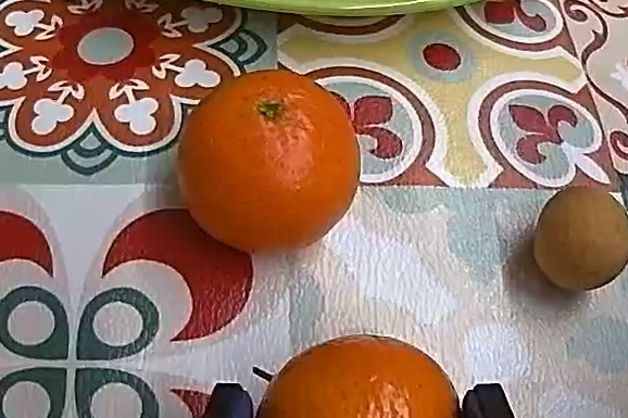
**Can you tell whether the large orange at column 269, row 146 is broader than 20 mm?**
yes

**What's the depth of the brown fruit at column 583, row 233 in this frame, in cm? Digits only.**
15.1

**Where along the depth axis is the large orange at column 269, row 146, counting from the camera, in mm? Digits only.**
132

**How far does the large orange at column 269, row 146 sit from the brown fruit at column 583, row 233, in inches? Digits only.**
3.0

